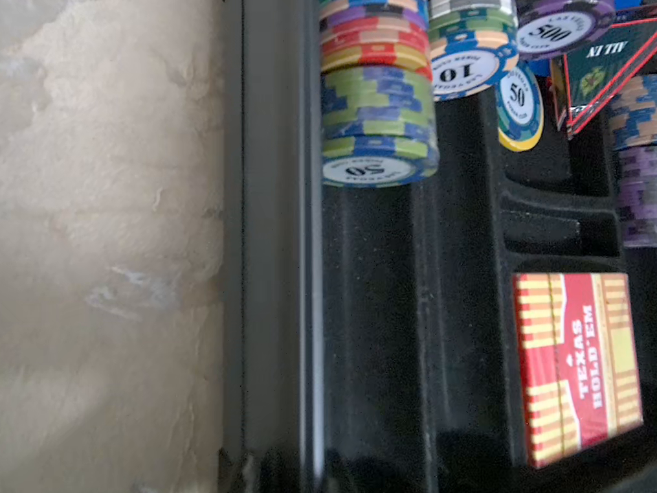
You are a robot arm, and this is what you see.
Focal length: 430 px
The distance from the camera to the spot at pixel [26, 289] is 9.1 cm.
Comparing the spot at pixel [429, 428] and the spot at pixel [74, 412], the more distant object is the spot at pixel [429, 428].
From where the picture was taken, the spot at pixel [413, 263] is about 14.0 cm away.
